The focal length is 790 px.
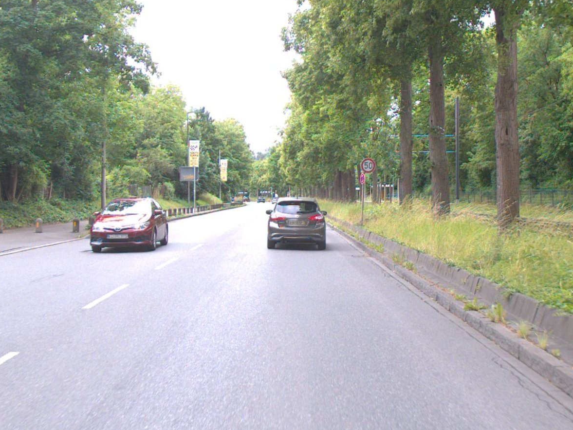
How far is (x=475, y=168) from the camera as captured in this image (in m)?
75.2

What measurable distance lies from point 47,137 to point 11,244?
30.2ft

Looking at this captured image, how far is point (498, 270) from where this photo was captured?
457 inches

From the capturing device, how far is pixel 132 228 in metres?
22.5

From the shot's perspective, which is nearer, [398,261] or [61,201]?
[398,261]

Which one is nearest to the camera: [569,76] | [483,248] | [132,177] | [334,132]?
[483,248]

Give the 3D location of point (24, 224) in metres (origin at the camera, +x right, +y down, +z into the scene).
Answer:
(-11.63, 0.41, 35.28)

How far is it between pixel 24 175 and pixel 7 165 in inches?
176

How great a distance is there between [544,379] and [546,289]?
3206 mm

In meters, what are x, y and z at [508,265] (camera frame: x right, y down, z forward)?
(3.23, 0.69, 11.34)

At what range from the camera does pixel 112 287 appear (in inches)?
522

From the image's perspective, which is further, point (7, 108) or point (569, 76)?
point (569, 76)

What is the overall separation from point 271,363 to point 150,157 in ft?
243

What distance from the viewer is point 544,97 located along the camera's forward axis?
5452cm

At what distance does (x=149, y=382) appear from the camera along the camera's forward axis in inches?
260

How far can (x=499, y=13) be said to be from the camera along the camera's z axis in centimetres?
1770

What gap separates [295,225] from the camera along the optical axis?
2276 cm

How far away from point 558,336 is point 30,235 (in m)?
25.1

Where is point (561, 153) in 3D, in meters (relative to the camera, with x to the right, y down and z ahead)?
(17.66, -3.78, 49.93)

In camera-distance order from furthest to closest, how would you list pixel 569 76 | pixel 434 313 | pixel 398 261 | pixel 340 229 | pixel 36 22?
pixel 569 76 > pixel 340 229 > pixel 36 22 > pixel 398 261 > pixel 434 313

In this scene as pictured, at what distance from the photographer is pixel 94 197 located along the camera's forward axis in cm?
5364

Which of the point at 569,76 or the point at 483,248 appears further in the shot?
the point at 569,76

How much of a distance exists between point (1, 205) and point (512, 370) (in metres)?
33.3
